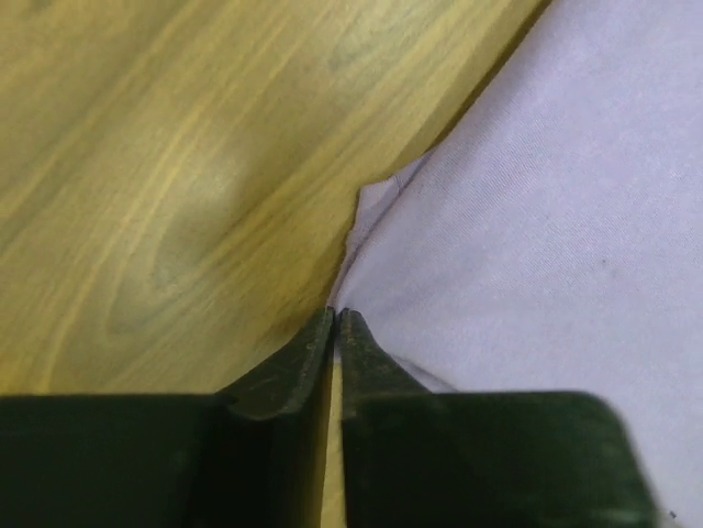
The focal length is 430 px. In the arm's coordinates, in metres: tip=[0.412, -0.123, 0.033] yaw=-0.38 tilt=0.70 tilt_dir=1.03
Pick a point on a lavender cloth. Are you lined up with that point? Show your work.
Lavender cloth: at (528, 259)
Where the gripper would land if lowered straight down: (334, 306)
Error right in the picture ≈ 0.079 m
Error up in the picture ≈ 0.015 m
Picture right, in the arm's axes = (cos(yaw), sin(yaw)) = (cos(-0.38), sin(-0.38)) = (0.929, -0.371)
Picture up, in the arm's axes = (-sin(yaw), cos(yaw)) = (0.371, 0.929)
Move = error right × picture right + error up × picture up = 0.079 × (0.929, -0.371) + 0.015 × (0.371, 0.929) = (0.079, -0.015) m
Target = tip + move = (0.412, -0.123) + (0.079, -0.015) = (0.491, -0.138) m
Distance to move = √(0.079² + (-0.015)²) = 0.080 m
Lined up (within 0.02 m)? 0.080 ≥ 0.02, so no
